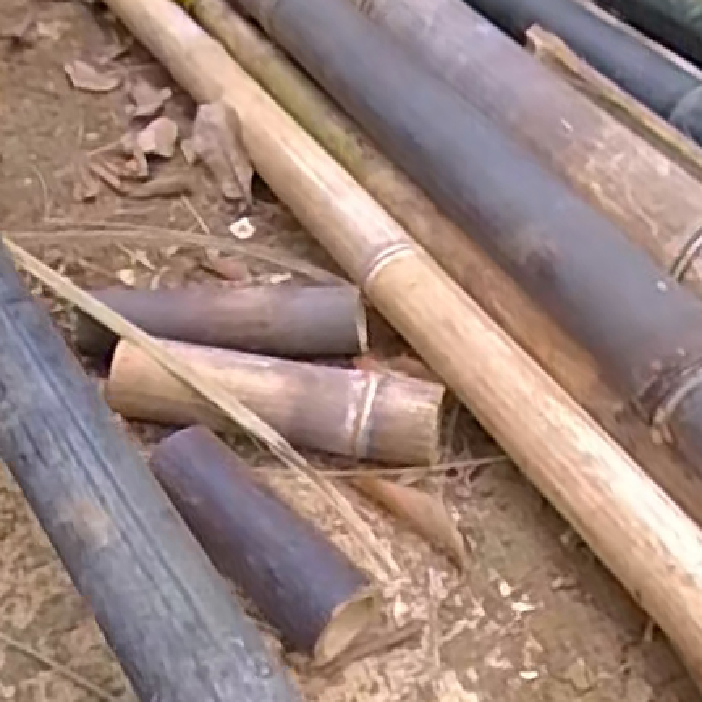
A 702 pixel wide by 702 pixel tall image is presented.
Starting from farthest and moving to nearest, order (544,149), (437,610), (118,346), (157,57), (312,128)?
(157,57) → (312,128) → (544,149) → (118,346) → (437,610)

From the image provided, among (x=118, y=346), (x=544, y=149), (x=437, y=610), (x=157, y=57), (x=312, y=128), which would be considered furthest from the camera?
(x=157, y=57)

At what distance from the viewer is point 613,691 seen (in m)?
0.666

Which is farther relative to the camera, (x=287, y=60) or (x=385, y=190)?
(x=287, y=60)

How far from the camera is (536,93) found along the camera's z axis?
92.7 cm

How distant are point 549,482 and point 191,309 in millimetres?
312

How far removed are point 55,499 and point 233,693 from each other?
14.9cm

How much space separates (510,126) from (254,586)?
1.538 ft

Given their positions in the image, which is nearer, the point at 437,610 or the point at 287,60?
the point at 437,610

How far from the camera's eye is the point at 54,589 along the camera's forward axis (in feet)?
2.354

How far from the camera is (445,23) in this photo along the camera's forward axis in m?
1.028

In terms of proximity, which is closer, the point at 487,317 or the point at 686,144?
the point at 487,317

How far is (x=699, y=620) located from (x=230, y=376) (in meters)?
0.352

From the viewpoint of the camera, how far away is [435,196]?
2.829 feet

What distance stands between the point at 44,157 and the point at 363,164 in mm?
360

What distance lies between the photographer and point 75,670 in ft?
2.238

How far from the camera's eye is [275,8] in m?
0.996

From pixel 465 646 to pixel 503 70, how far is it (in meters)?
0.534

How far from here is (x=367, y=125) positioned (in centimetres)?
92.3

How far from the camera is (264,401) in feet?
2.510

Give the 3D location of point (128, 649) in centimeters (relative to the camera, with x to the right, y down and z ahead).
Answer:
(-10.8, 14.4, 50.8)

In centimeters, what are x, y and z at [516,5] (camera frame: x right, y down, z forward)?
(17.9, -37.3, 110.9)

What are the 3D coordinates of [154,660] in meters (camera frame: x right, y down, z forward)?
(-0.093, 0.146, 0.497)
